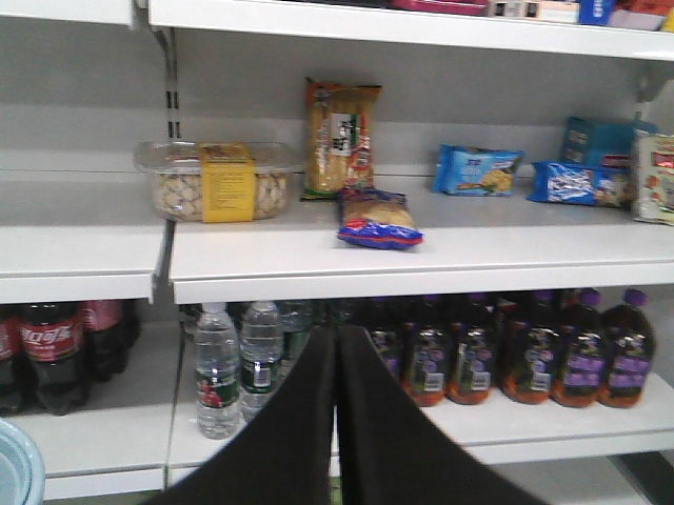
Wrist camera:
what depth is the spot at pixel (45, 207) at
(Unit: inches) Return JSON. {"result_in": 30.2}
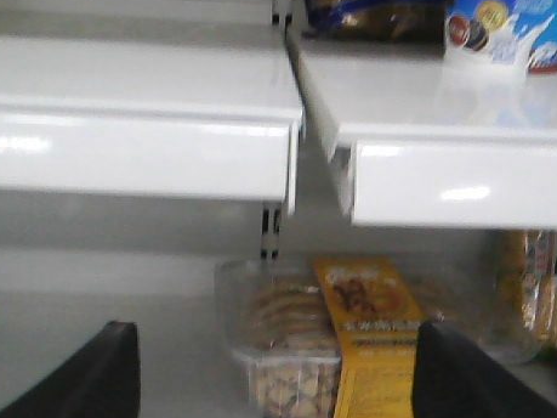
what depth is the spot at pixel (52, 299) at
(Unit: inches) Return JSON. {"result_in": 25.0}
